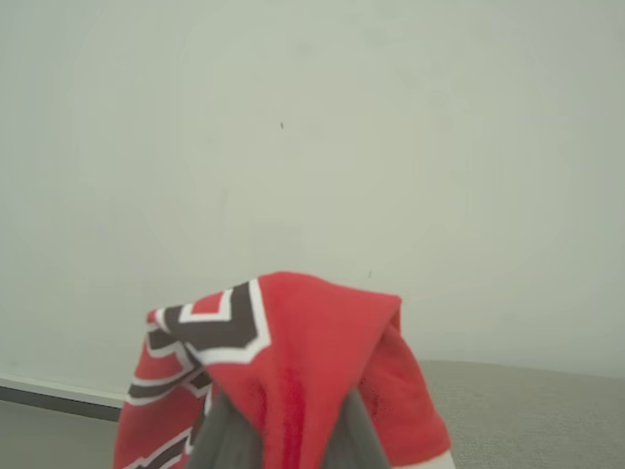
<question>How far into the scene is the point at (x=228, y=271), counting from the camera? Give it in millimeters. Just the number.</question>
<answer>632</answer>
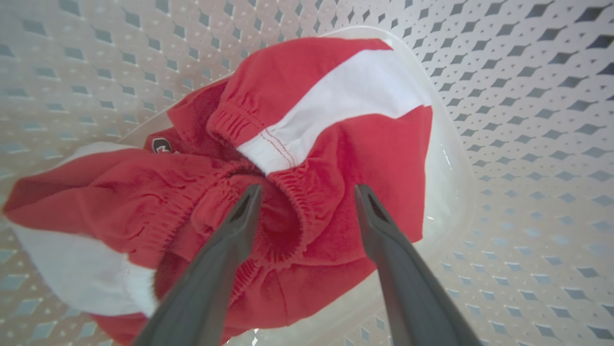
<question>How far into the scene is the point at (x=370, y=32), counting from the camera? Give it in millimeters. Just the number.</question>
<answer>150</answer>
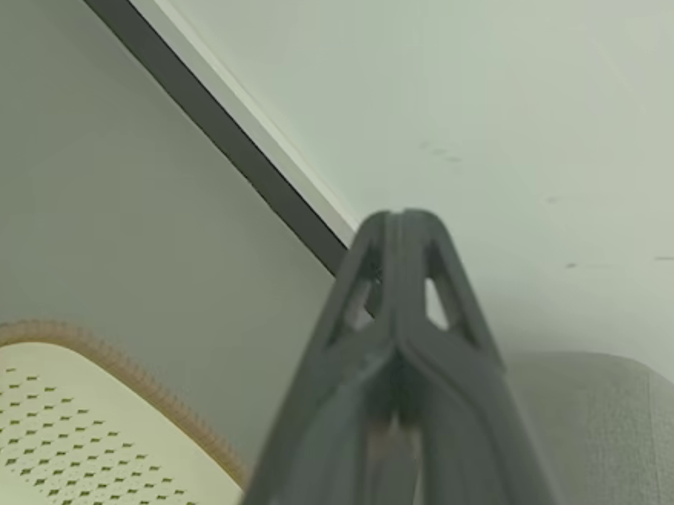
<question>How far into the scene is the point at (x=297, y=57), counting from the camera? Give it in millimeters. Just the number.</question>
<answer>656</answer>
